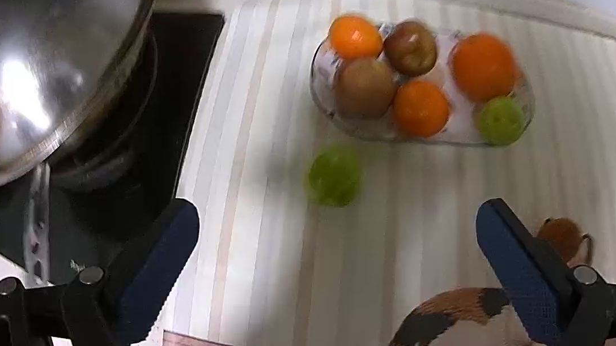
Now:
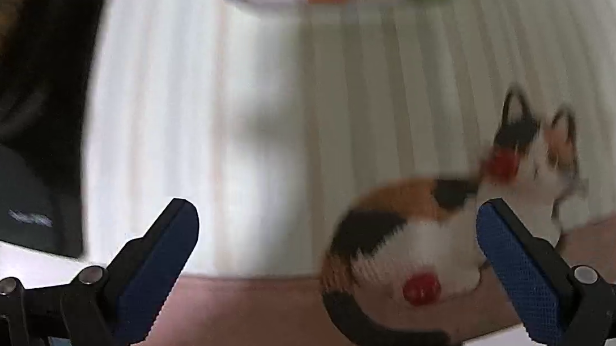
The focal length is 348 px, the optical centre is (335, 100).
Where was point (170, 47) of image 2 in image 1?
[267, 151]
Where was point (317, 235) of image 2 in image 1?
[384, 330]
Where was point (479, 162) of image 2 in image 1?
hidden
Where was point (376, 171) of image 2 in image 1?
[438, 283]
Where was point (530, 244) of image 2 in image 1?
on the gripper
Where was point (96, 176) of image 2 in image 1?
hidden
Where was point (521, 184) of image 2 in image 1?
hidden
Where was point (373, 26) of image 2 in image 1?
[447, 161]
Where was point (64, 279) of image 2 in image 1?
hidden
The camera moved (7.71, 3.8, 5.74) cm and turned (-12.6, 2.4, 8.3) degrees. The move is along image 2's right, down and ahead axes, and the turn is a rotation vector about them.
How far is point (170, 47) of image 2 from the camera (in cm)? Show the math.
Same point in image 1: (267, 151)
Lens distortion: too large to triangulate
Depth ≈ 31.2 cm
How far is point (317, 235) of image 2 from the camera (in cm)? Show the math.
Same point in image 1: (384, 330)
Lens distortion: too large to triangulate
Depth ≈ 26.8 cm
